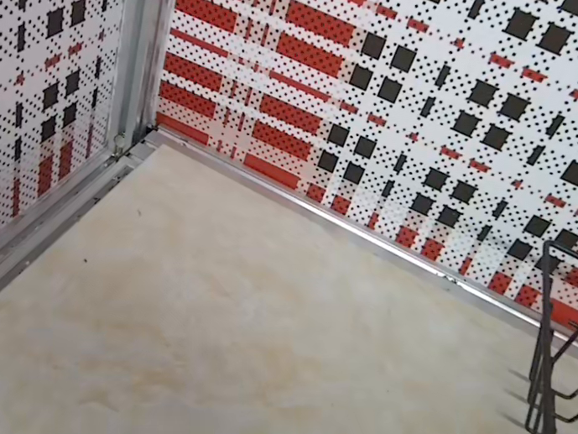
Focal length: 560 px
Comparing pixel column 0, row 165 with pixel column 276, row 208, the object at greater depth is pixel column 276, row 208.
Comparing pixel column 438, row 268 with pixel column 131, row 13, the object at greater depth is pixel column 438, row 268.
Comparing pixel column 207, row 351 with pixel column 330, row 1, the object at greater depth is pixel column 330, row 1.
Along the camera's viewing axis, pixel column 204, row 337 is 44.8 cm out.
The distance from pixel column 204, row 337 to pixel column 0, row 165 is 22.2 cm.
